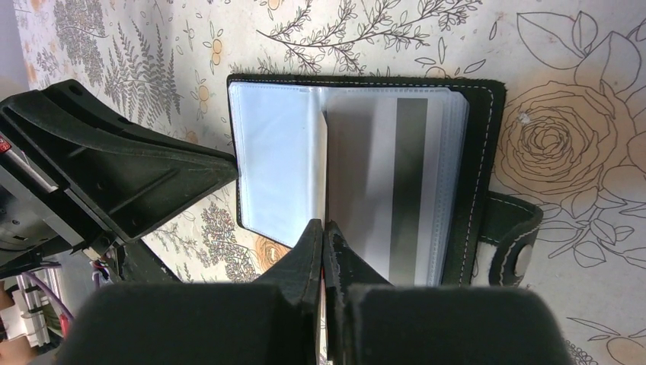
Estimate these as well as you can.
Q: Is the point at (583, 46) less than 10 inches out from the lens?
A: yes
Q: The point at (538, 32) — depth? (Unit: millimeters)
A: 109 millimeters
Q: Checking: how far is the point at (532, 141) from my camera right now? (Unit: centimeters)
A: 11.7 centimeters
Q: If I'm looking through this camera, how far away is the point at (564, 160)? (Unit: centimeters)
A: 11.2 centimeters
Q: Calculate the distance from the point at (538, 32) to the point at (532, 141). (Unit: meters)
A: 0.037 meters
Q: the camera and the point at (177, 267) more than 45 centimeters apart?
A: no
